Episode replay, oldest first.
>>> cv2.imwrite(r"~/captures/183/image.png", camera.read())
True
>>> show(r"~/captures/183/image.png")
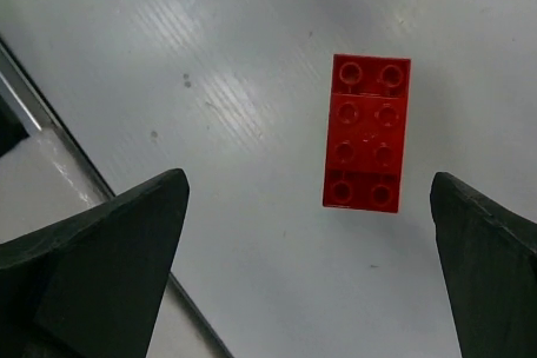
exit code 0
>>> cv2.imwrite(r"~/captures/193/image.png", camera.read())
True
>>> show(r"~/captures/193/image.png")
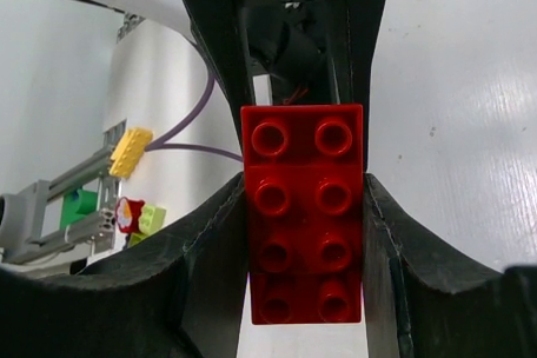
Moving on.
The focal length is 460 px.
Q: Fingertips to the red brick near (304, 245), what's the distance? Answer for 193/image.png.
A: The Euclidean distance from the gripper fingertips to the red brick near (304, 245) is 1.1 in.
